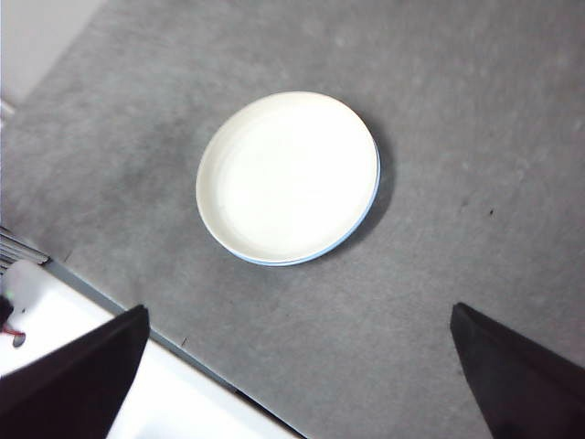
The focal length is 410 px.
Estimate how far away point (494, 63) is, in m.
0.449
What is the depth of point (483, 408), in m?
0.106
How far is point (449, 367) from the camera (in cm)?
34.5
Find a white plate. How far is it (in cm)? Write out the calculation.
Location: (289, 171)
Edge pixels: (222, 244), (353, 112)
Apparent span = √((353 − 222)² + (244 − 112)²) = 186 px
Actual span ≈ 19.8 cm
Distance from the camera = focal length × actual span / apparent span = 410 × 19.8 / 186 = 43.6 cm
